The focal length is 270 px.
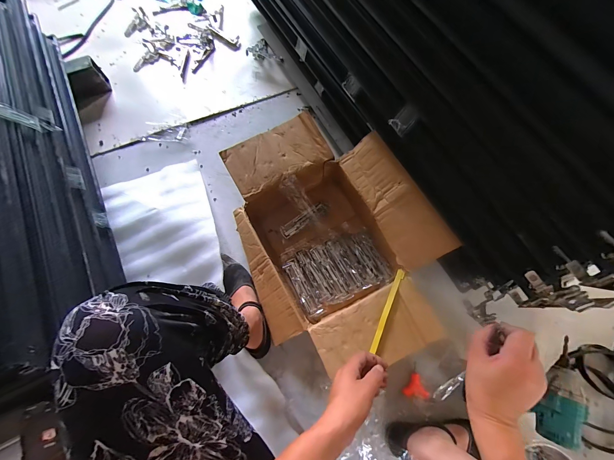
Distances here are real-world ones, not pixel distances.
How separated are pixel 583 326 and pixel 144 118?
1534 mm

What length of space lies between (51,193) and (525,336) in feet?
2.707

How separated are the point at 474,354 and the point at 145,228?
81.1 cm

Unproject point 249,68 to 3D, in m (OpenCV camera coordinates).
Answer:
(-0.216, -0.604, 1.002)

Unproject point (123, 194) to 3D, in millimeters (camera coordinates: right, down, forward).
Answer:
(-551, -106, 810)

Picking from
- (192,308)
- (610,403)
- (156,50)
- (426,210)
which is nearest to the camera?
(192,308)

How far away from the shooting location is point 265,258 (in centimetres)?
65.3

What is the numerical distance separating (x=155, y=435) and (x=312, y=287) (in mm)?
507

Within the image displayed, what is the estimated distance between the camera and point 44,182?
0.532m

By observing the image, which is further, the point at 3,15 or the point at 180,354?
the point at 3,15

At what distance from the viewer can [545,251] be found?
398 millimetres

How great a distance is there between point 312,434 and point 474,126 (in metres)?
0.479

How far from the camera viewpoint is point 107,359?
24.6cm

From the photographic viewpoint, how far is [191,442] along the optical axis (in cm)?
27.6

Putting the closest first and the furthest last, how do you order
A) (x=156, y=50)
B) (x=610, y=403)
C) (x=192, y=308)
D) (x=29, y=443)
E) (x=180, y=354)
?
(x=180, y=354) → (x=192, y=308) → (x=29, y=443) → (x=610, y=403) → (x=156, y=50)

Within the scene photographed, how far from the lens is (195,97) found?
37.28 inches

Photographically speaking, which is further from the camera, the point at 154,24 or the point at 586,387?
the point at 154,24

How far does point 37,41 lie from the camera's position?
2.494 feet

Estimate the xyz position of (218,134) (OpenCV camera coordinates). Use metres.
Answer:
(-0.299, -0.322, 0.911)

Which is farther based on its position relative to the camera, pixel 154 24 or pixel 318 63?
pixel 154 24

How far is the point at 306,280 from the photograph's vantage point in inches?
29.15

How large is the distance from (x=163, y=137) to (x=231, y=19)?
0.585 meters

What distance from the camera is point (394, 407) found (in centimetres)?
68.2
